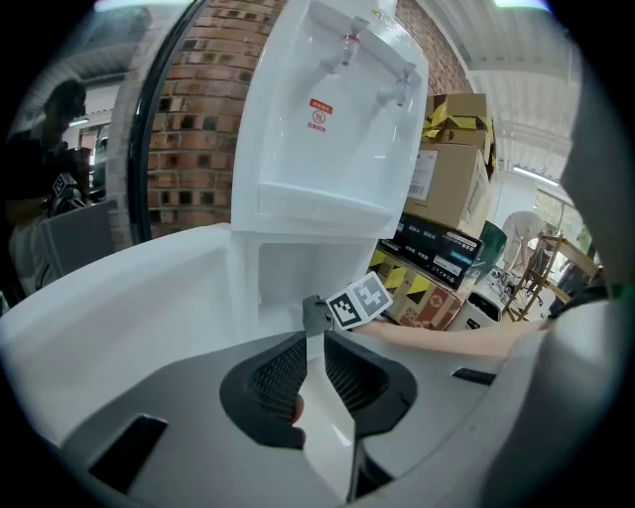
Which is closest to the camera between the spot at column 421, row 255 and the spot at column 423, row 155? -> the spot at column 423, row 155
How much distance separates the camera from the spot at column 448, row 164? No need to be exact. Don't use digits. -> twenty-seven centimetres
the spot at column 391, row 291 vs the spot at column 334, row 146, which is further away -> the spot at column 391, row 291
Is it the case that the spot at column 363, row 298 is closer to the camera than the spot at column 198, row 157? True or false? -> true
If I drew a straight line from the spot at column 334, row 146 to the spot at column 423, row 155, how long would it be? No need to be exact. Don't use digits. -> thirty-one centimetres
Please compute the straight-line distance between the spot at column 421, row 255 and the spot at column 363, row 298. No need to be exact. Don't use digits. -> thirty-two centimetres
